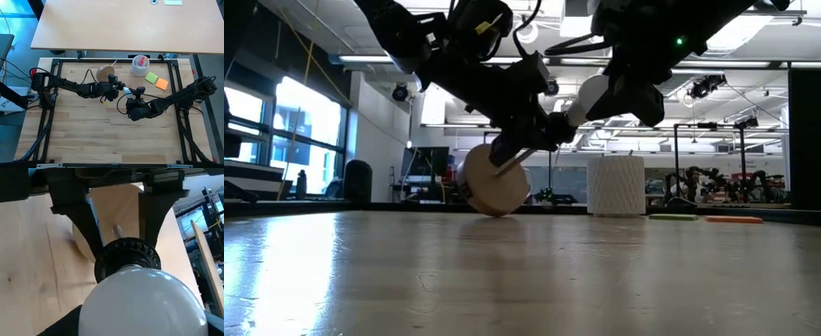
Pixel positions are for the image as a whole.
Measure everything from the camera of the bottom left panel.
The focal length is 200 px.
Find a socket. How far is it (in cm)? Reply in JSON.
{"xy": [127, 260], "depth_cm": 15.8}
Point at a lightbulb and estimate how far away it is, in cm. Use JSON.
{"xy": [142, 328], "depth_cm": 7.3}
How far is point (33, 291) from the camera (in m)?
0.250
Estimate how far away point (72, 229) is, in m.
0.323
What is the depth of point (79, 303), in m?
0.310
